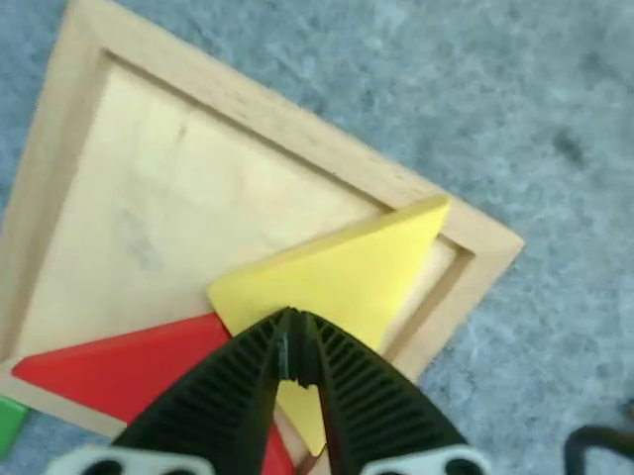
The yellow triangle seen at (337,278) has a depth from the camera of 12.2 cm.
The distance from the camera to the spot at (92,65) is 10.4 cm.
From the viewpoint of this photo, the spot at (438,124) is 11.3 cm away.
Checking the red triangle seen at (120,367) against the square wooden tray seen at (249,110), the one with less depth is the square wooden tray.
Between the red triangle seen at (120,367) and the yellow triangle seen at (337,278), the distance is 7.2 cm.
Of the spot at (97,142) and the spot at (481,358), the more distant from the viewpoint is the spot at (481,358).
